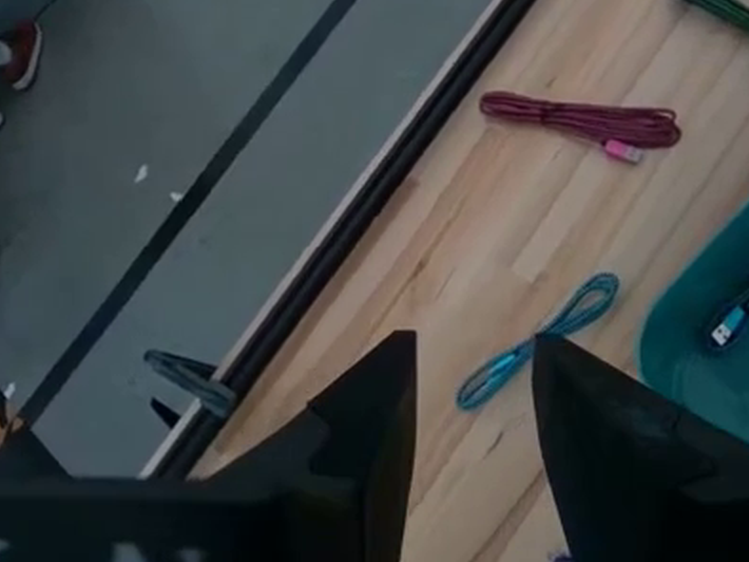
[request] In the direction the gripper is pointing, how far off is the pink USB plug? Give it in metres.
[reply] 0.411
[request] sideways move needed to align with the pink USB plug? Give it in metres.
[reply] 0.147 right
